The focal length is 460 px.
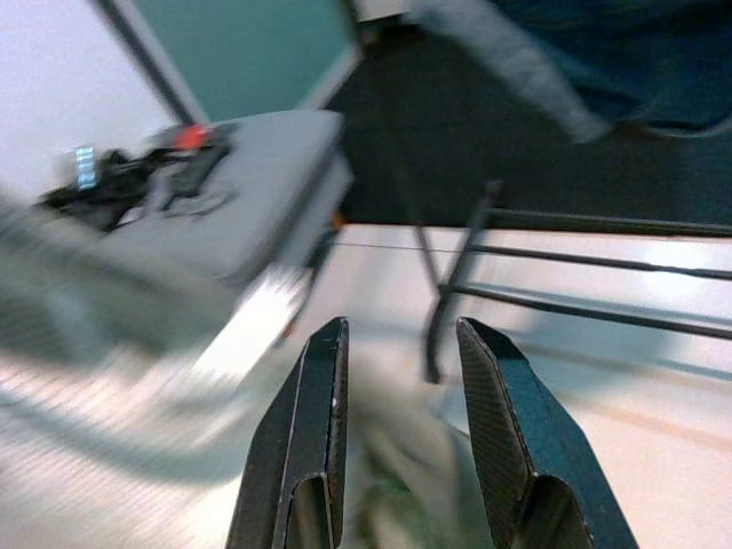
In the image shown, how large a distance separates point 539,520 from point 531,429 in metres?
0.013

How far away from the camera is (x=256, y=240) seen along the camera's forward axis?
2.946 feet

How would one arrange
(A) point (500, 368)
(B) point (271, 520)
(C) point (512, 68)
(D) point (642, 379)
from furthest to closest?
(D) point (642, 379) > (C) point (512, 68) > (A) point (500, 368) > (B) point (271, 520)

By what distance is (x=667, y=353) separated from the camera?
0.770m

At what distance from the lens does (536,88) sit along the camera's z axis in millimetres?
400

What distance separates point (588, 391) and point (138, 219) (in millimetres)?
878

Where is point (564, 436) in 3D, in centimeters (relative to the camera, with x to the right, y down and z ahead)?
(3.0, 2.6, 7.1)

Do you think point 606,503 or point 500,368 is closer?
point 606,503

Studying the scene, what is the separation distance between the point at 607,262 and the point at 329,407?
0.924m

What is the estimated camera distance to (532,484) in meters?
0.066

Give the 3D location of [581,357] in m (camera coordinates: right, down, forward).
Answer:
(0.375, 0.156, 0.805)

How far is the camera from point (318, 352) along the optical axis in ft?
0.295

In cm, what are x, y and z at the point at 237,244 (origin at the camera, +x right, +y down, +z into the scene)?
(-23.7, -4.3, 84.2)

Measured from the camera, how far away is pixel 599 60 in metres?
0.389

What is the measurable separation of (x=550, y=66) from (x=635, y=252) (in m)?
0.620

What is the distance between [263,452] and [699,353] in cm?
89.0

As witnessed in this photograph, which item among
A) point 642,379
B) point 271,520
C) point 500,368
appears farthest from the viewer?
point 642,379

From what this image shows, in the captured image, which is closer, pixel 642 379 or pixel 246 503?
pixel 246 503

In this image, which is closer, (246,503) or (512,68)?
(246,503)

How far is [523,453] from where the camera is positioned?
6.9cm

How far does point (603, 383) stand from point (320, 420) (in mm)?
832

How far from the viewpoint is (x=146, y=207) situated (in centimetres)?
89.8

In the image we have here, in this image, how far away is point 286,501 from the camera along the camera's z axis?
0.214ft
